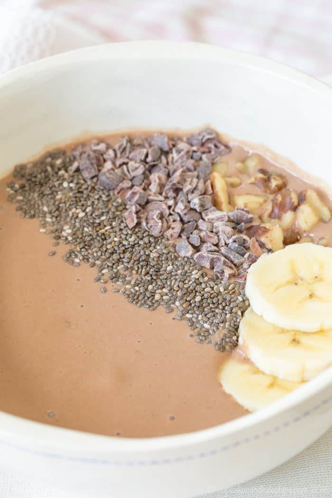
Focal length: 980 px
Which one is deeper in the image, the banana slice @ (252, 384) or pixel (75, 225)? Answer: Pixel (75, 225).
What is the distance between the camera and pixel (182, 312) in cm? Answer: 36.2 centimetres.
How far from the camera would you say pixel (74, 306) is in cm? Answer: 36.9 centimetres.
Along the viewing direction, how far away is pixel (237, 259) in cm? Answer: 37.6 centimetres.
